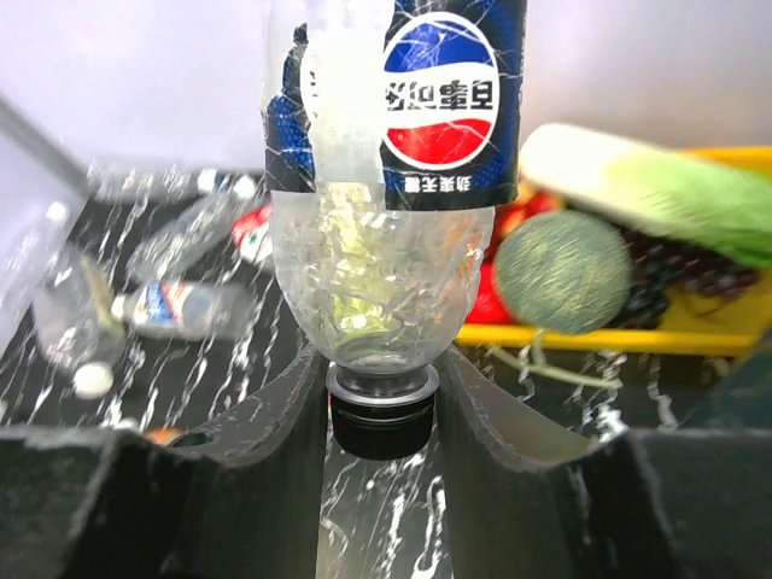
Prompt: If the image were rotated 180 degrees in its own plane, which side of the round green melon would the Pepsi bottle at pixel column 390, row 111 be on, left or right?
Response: right

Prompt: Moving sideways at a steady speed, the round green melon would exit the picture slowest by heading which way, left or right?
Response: left

